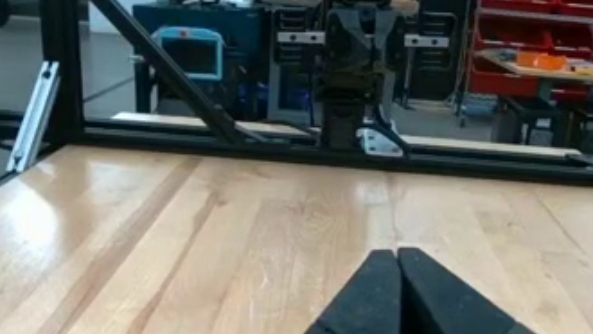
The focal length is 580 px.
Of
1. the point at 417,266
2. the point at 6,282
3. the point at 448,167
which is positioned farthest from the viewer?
the point at 448,167

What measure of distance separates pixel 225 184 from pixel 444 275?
0.570 meters

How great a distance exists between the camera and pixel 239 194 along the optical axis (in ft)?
2.049

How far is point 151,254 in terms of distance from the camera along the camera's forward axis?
0.496m

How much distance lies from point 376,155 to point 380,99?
0.228ft

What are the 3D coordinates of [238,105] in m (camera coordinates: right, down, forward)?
(-0.258, -0.279, 2.654)

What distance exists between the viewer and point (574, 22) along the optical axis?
3362 mm

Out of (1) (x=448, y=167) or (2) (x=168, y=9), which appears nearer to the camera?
(1) (x=448, y=167)

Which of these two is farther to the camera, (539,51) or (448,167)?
(539,51)

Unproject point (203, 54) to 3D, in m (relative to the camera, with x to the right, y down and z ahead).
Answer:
(-0.390, -0.479, 2.520)

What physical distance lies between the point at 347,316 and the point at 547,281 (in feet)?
1.515

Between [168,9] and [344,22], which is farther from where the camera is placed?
[168,9]

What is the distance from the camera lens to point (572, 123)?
105.56 inches

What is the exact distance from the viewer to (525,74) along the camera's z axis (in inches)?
107.32

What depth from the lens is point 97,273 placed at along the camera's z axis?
460 millimetres

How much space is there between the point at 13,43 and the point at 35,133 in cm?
354.0

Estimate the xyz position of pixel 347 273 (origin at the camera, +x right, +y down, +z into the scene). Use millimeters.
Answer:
(43, 88, 477)

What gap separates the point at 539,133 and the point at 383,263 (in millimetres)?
2838

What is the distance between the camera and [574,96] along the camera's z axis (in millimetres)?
2876

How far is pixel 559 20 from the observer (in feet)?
11.054

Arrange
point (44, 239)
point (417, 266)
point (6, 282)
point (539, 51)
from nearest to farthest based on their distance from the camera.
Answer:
point (417, 266)
point (6, 282)
point (44, 239)
point (539, 51)

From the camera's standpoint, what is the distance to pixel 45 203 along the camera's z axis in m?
0.581

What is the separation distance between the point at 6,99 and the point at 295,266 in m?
3.222
